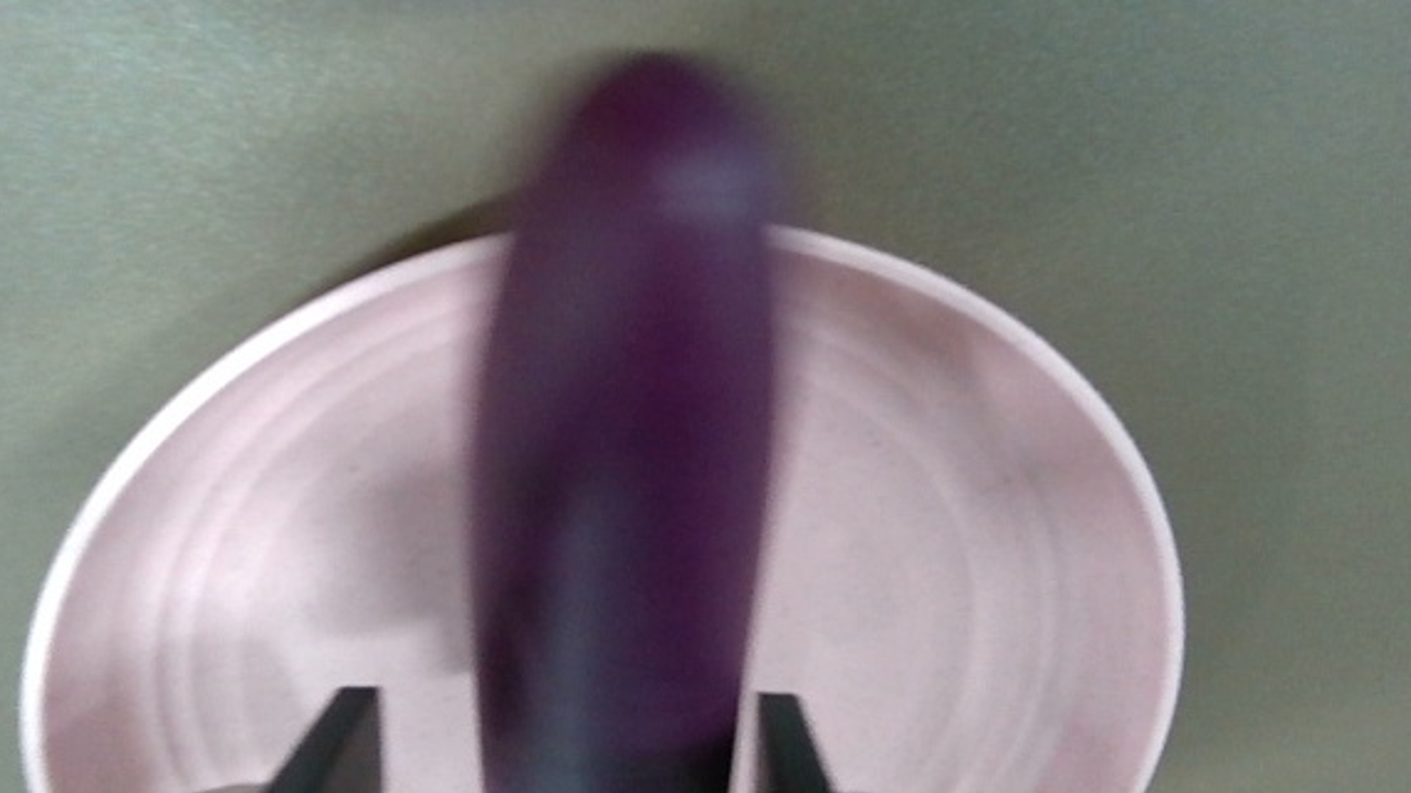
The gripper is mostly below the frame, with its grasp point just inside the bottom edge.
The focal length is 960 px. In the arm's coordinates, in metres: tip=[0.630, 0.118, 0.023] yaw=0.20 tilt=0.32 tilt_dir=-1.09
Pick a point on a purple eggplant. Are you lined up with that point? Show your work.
Purple eggplant: at (621, 524)
Going straight down, the gripper lands at: (568, 772)
Offset right in the image ≈ 0.010 m
Offset up in the image ≈ 0.053 m
Image right, in the arm's axes = (cos(yaw), sin(yaw)) = (cos(0.20), sin(0.20)) = (0.980, 0.199)
Image up, in the arm's axes = (-sin(yaw), cos(yaw)) = (-0.199, 0.980)
Move = offset right × image right + offset up × image up = 0.010 × (0.980, 0.199) + 0.053 × (-0.199, 0.980) = (-0.001, 0.054) m
Goal = tip + move = (0.630, 0.118) + (-0.001, 0.054) = (0.629, 0.172) m
Length of the move = √((-0.001)² + 0.054²) = 0.054 m
Lined up (within 0.02 m)? 0.054 ≥ 0.02, so no
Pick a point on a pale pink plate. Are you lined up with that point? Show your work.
Pale pink plate: at (955, 549)
Going straight down, the gripper lands at: (568, 772)
Offset right in the image ≈ 0.075 m
Offset up in the image ≈ 0.027 m
Image right, in the arm's axes = (cos(yaw), sin(yaw)) = (cos(0.20), sin(0.20)) = (0.980, 0.199)
Image up, in the arm's axes = (-sin(yaw), cos(yaw)) = (-0.199, 0.980)
Move = offset right × image right + offset up × image up = 0.075 × (0.980, 0.199) + 0.027 × (-0.199, 0.980) = (0.068, 0.041) m
Goal = tip + move = (0.630, 0.118) + (0.068, 0.041) = (0.698, 0.159) m
Length of the move = √(0.068² + 0.041²) = 0.079 m
Lined up (within 0.02 m)? 0.079 ≥ 0.02, so no
